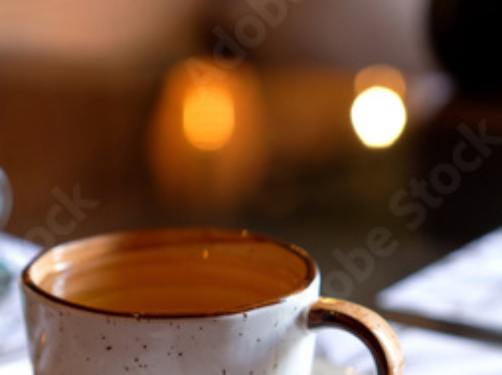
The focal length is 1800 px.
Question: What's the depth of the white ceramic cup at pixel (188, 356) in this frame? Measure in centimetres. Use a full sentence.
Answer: Looking through the camera, the white ceramic cup at pixel (188, 356) is about 55.6 centimetres away.

